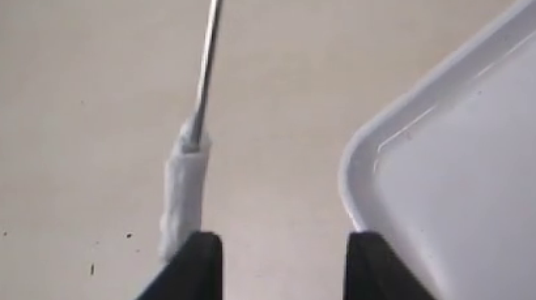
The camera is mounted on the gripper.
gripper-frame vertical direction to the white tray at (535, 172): down
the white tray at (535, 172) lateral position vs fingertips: 113 millimetres right
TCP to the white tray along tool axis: 159 millimetres
